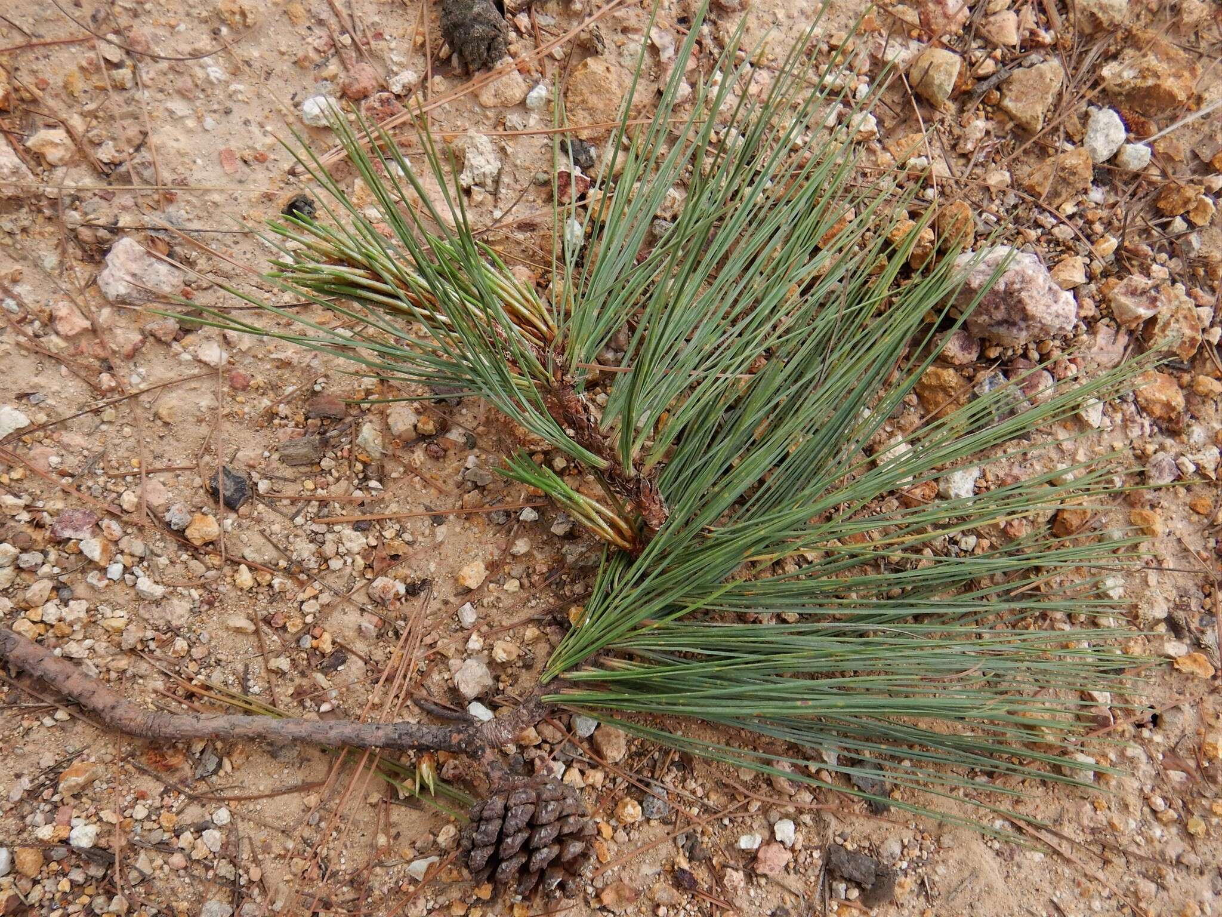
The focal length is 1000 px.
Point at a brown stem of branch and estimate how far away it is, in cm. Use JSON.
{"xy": [605, 449], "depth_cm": 33.2}
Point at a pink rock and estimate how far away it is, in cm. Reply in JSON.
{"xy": [1013, 297], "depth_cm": 39.3}
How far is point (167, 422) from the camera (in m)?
0.37
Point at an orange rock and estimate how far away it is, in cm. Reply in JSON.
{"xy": [1151, 74], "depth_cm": 42.6}
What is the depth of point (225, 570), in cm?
36.8
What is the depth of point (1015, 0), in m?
0.44
